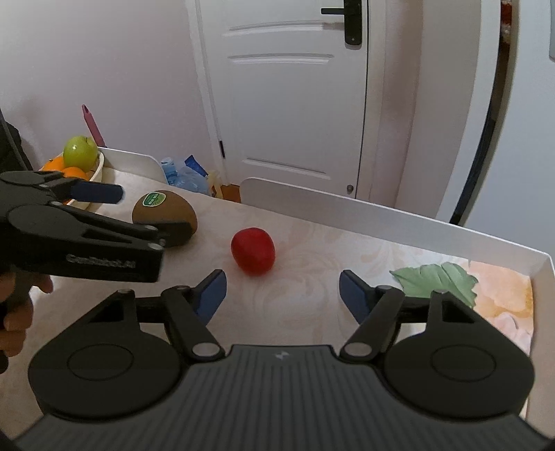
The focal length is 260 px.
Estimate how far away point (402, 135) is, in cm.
90.3
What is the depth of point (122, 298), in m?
0.076
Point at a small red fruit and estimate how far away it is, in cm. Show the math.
Pixel: (253, 249)
Endpoints: (245, 229), (263, 274)
Span in the image = sqrt((263 - 245)^2 + (274 - 229)^2) = 48 px
Real span ≈ 3.3 cm
Depth = focal length * real span / span in the image = 260 * 3.3 / 48 = 17.9 cm
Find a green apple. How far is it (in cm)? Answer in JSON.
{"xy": [79, 151], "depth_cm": 24.8}
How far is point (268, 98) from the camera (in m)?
1.057
